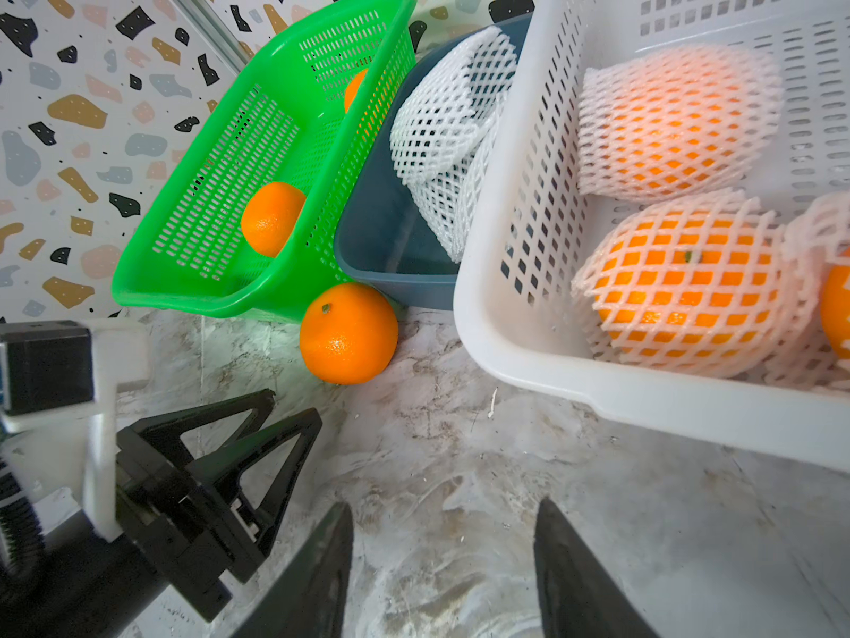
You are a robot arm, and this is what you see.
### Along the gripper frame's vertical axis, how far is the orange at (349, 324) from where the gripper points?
0.029 m down.

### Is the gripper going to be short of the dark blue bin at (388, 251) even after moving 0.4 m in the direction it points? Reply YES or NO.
NO.

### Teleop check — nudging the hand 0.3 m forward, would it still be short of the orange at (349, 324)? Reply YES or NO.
NO.

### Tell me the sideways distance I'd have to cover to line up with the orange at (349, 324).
0.067 m to the left.

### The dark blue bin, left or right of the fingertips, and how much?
0.052 m to the left.

